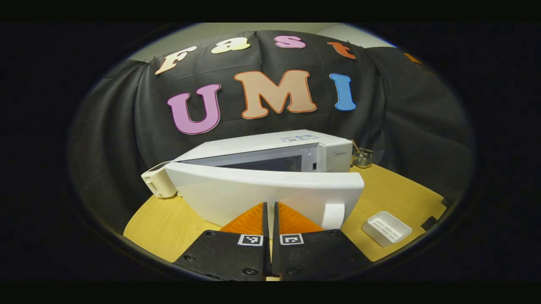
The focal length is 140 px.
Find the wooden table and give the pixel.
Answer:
(393,190)

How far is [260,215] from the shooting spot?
4.52 inches

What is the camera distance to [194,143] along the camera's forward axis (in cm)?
58.1

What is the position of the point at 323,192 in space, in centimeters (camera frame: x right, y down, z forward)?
(5.4, 4.3, 12.8)

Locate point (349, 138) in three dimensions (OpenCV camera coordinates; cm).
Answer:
(43.4, -11.2, 64.9)

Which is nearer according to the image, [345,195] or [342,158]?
[345,195]

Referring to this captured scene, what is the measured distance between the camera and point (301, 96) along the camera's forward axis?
0.554 metres

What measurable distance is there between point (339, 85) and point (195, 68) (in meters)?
0.728

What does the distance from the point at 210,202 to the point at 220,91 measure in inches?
20.81

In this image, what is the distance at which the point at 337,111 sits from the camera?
1.956ft

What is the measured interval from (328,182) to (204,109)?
60.7cm

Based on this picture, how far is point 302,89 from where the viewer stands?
0.543 m

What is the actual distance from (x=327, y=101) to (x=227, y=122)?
0.492 m

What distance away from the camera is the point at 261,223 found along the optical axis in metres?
0.101

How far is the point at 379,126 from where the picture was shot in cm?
64.3

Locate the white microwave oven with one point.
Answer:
(270,147)

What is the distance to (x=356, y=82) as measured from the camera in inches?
21.21

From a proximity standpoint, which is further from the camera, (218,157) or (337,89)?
(337,89)

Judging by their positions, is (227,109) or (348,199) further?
(227,109)
